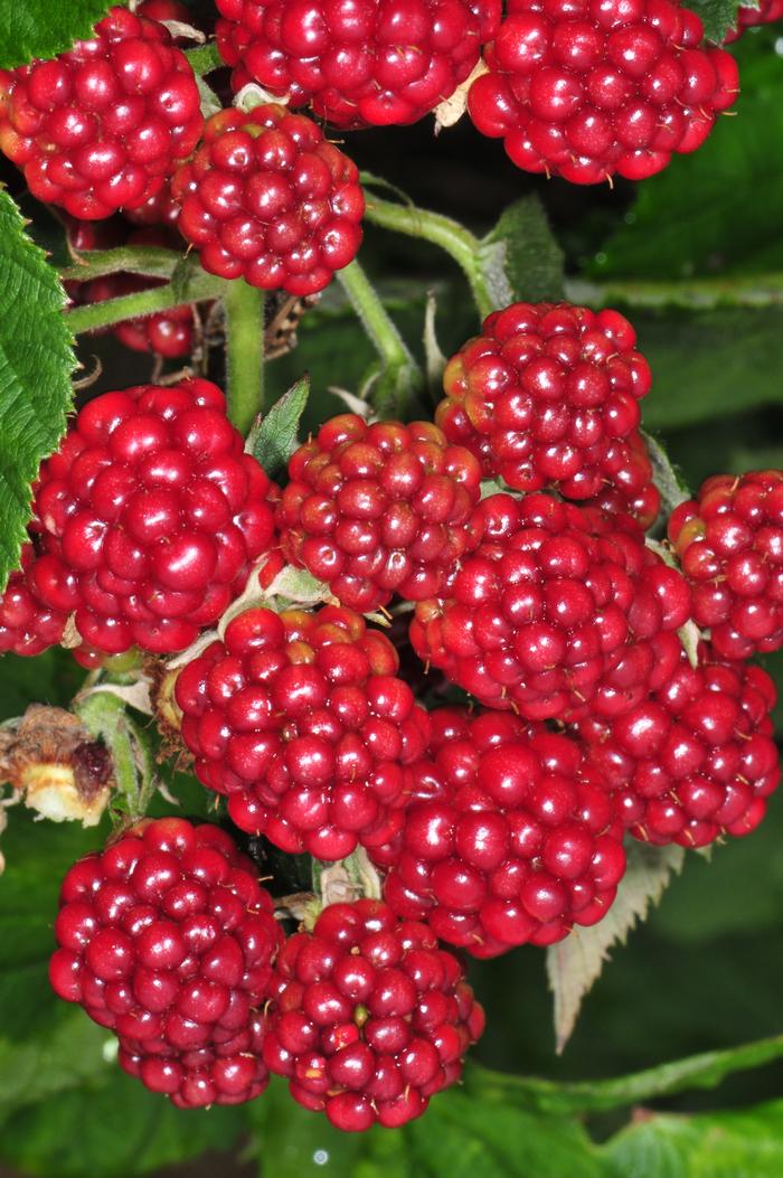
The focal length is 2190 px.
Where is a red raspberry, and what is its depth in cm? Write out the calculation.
Location: (172, 957)
Endpoints: (134, 827), (215, 1103)
Apparent span = sqrt((215 - 134)^2 + (1103 - 827)^2) = 288 px
True span: about 2.2 cm
Distance = focal length * true span / apparent span = 2190 * 2.2 / 288 = 16.7 cm
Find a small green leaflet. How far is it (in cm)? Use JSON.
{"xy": [280, 429], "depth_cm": 17.1}
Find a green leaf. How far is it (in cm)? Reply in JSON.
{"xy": [524, 252], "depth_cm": 19.6}
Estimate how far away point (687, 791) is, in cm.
17.6
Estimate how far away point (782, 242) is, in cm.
24.8
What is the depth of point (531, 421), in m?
0.168
